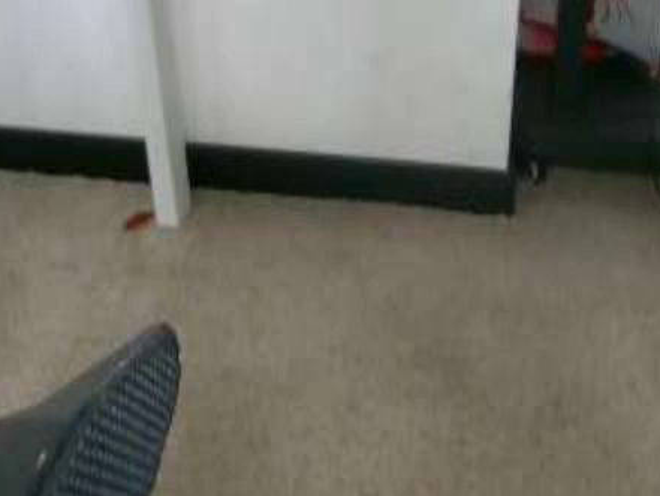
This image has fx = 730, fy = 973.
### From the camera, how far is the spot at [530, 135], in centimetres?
98.7 cm

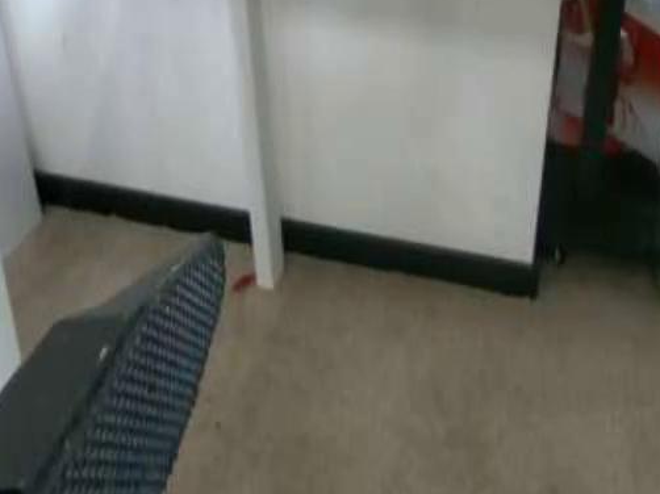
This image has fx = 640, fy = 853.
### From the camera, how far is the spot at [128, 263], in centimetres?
115.4 cm

